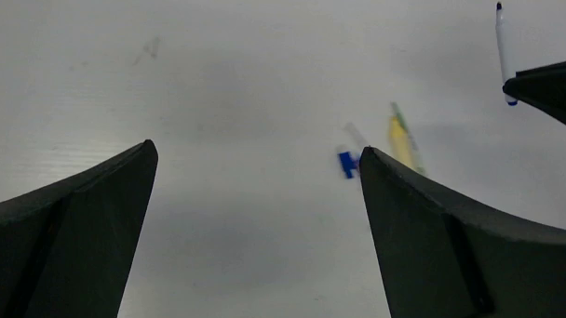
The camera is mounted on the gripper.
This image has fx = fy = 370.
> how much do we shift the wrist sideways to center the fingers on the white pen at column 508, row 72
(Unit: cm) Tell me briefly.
19.9 centimetres to the right.
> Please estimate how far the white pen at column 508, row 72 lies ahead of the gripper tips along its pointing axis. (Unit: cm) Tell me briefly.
13.5 centimetres in the pointing direction.
